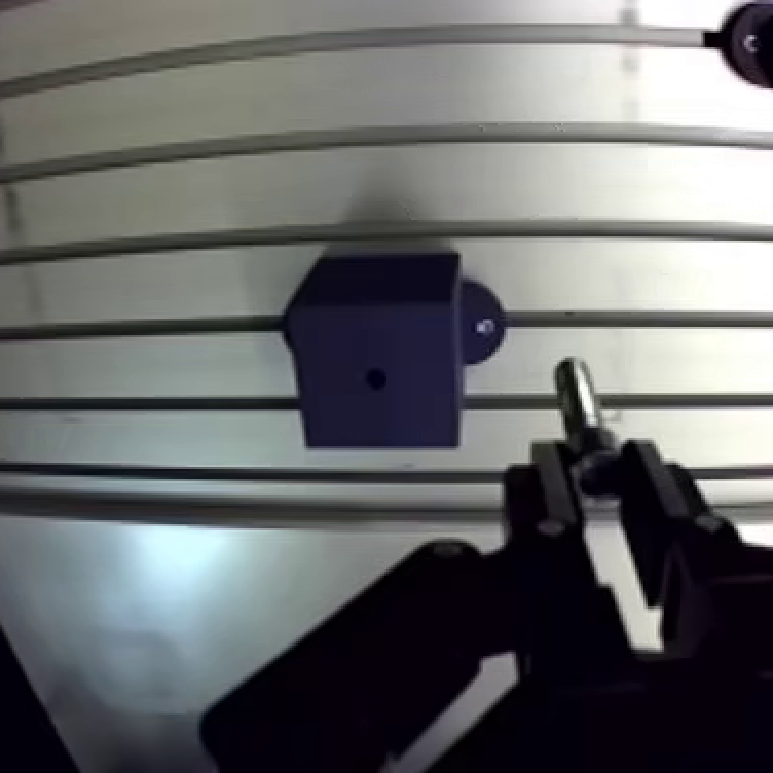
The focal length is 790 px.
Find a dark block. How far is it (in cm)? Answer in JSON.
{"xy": [371, 323], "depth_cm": 34.6}
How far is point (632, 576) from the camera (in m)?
0.49
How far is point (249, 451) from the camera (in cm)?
46.6
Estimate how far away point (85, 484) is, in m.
0.49
